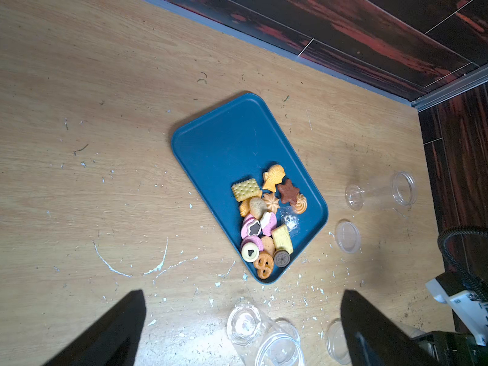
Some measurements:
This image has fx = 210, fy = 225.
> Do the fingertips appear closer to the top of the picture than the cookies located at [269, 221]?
no
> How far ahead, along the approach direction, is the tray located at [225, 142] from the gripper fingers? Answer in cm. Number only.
32.4
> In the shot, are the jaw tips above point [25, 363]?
yes
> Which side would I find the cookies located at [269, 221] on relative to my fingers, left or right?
right
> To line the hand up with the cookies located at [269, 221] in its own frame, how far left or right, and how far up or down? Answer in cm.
5.7 to the right / 14.2 down
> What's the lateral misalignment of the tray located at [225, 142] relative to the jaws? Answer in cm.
2.6 to the left
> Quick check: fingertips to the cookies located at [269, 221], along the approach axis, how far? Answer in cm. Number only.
25.1
